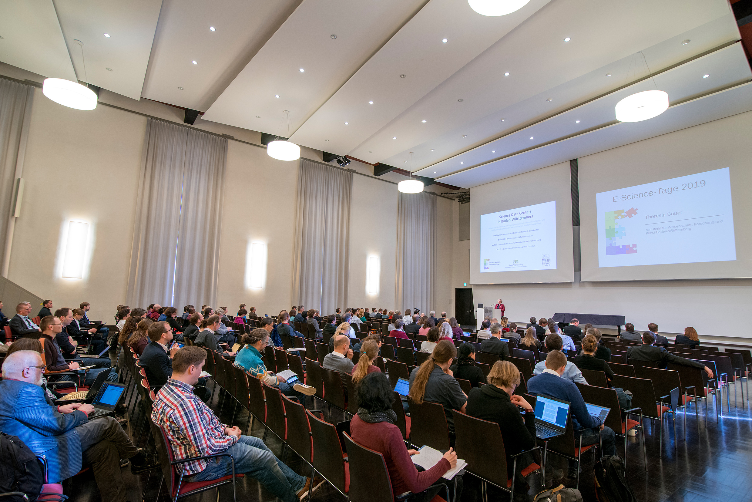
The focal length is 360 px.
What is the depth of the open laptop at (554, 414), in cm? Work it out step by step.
Edge pixels: (545, 395), (545, 440)
Real size ~ 34.5 cm
Size in the image = 440 - 395 = 45 px
Depth = focal length * real size / size in the image = 360 * 34.5 / 45 = 276.0 cm
